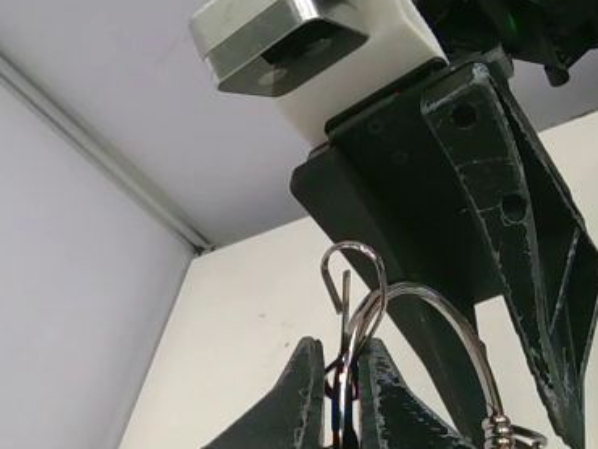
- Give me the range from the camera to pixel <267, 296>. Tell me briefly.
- Approximately 33.5 inches.
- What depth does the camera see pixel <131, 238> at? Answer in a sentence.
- Its depth is about 39.6 inches.
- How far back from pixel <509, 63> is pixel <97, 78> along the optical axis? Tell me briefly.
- Estimated 27.2 inches.
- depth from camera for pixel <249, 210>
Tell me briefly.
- 40.4 inches.
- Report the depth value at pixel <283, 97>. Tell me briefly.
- Depth: 8.5 inches.
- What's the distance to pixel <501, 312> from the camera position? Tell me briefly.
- 23.3 inches, roughly.
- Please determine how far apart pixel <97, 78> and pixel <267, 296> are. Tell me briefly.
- roughly 14.7 inches
